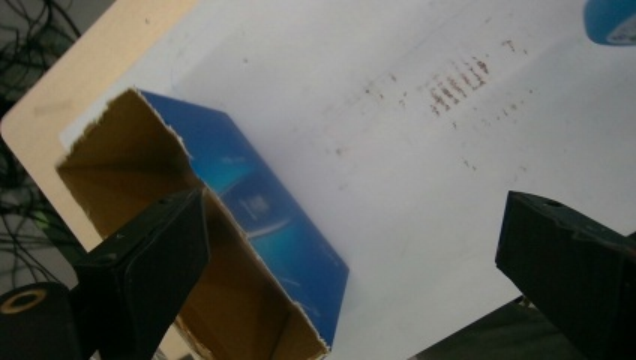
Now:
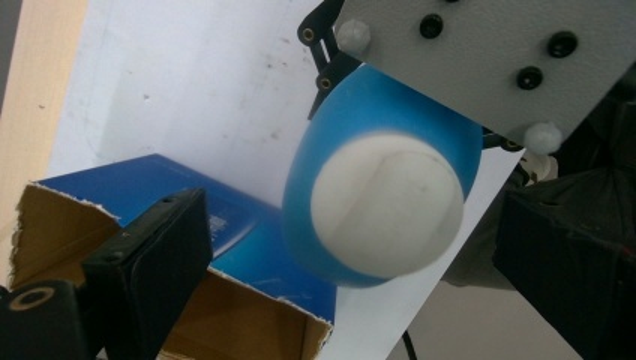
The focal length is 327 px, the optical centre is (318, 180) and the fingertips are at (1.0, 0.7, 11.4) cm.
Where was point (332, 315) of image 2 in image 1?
[331, 341]
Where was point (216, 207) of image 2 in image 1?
[262, 190]
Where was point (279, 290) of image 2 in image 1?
[298, 295]
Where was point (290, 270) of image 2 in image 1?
[310, 279]
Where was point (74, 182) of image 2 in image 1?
[163, 106]
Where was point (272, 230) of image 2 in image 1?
[300, 235]
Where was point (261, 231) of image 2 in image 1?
[293, 231]
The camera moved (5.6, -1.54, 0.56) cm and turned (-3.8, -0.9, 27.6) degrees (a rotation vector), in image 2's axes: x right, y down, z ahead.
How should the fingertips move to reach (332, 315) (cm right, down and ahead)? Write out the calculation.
In image 1: (331, 341)
Lens distortion: small
Without the rotation = (331, 341) rotated by (3.8, 0.9, -27.6) degrees = (402, 291)
Shift in x = 402 - 332 = 70 px
Pixels from centre = 402 - 318 = 84 px
Depth = (focal length × move right - pixels from centre × move ahead) / shift = (327 × 5.6 - 84 × 0.56) / 70 = (1831.2 - 47.04) / 70 = 1784.16 / 70 = 25.5 cm
Right of the camera = (x - centre x) × depth / focal length = (332 - 318) × 25.5 / 327 = 1.1 cm
Down from the camera = (y - centre y) × depth / focal length = (315 - 180) × 25.5 / 327 = 10.5 cm
From the fingertips = (right, down, depth) - fingertips = (1.1, 10.5, 25.5) - (1.0, 0.7, 11.4) = (0.1, 9.8, 14.1) cm
Between the fingers? no
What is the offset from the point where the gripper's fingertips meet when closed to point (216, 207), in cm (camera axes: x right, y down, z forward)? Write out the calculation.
In image 1: (262, 190)
Lens distortion: small
Without the rotation = (262, 190) rotated by (3.8, 0.9, -27.6) degrees = (273, 193)
Shift in x = 273 - 216 = 57 px
Pixels from centre = 273 - 318 = -45 px
Depth = (focal length × move right - pixels from centre × move ahead) / shift = (327 × 5.6 - (-45) × 0.56) / 57 = (1831.2 - (-25.2)) / 57 = 1856.4 / 57 = 32.6 cm
Right of the camera = (x - centre x) × depth / focal length = (216 - 318) × 32.6 / 327 = -10.2 cm
Down from the camera = (y - centre y) × depth / focal length = (207 - 180) × 32.6 / 327 = 2.7 cm
From the fingertips = (right, down, depth) - fingertips = (-10.2, 2.7, 32.6) - (1.0, 0.7, 11.4) = (-11.2, 2.0, 21.2) cm
Between the fingers? no
